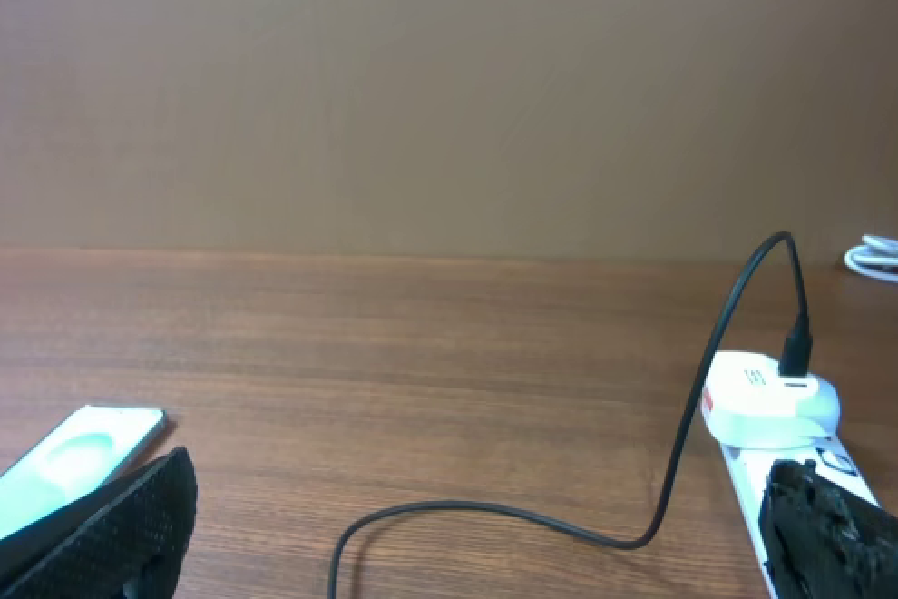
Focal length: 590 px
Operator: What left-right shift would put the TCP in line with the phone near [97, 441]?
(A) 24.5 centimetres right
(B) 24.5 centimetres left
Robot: B
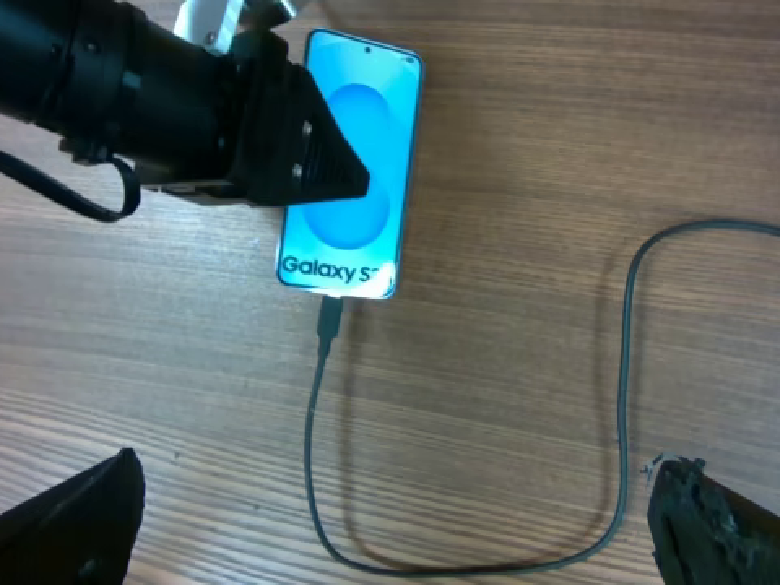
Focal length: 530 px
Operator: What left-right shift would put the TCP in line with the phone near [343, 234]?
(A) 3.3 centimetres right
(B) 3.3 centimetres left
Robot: B
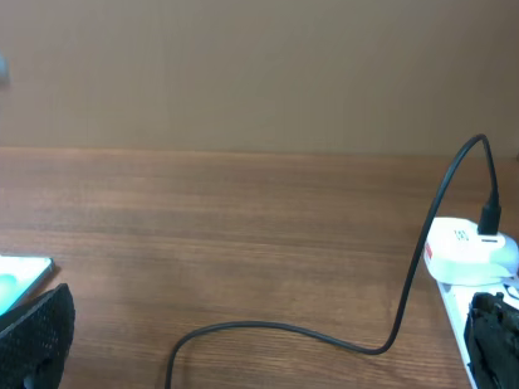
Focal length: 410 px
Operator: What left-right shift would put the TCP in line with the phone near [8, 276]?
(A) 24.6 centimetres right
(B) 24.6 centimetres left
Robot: B
